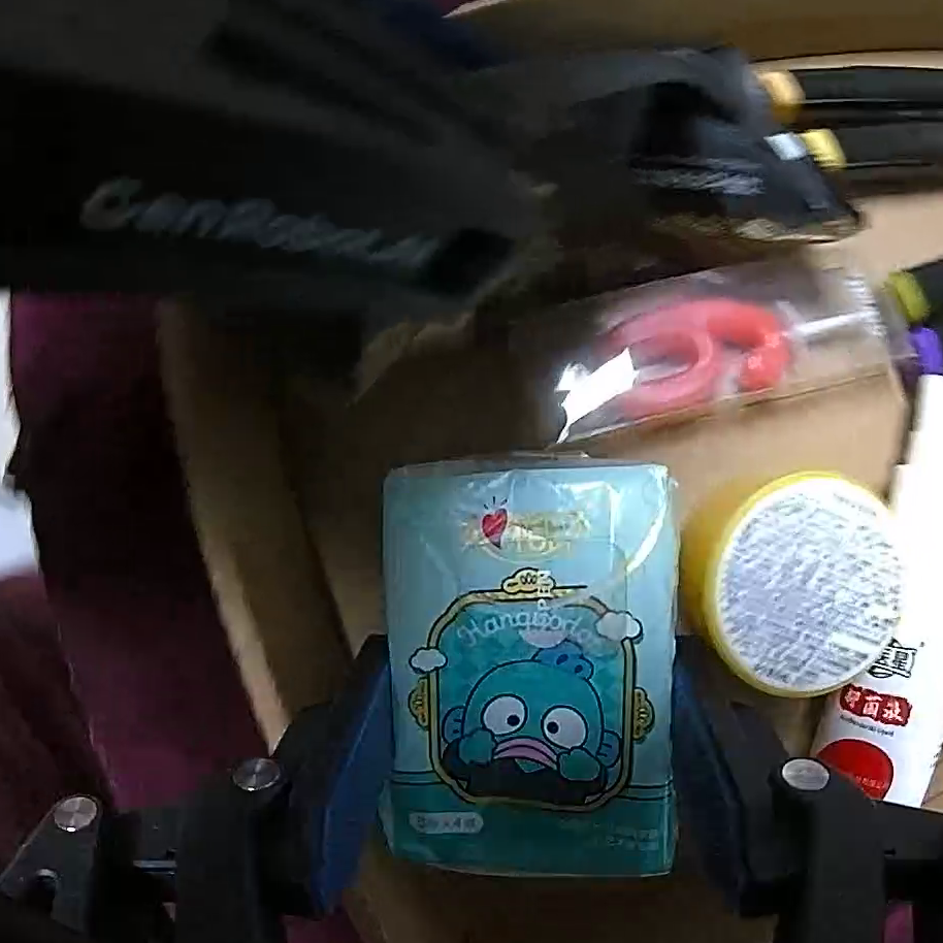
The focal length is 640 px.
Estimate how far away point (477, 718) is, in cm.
10.7
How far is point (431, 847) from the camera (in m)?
0.106
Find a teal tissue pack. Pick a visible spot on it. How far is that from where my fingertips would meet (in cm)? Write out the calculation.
Where the fingertips would meet: pixel (539, 677), depth ≈ 12.9 cm
Teal tissue pack: pixel (528, 674), depth ≈ 10.7 cm
Forward = object depth - fingertip depth = 10.7 - 12.9 = -2.2 cm
Right of the fingertips ≈ -0.2 cm
Down from the fingertips ≈ -0.7 cm
Distance = √(forward² + right² + down²) = √((-2.2)² + (-0.2)² + (-0.7)²) = 2.3 cm
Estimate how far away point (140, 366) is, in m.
0.137
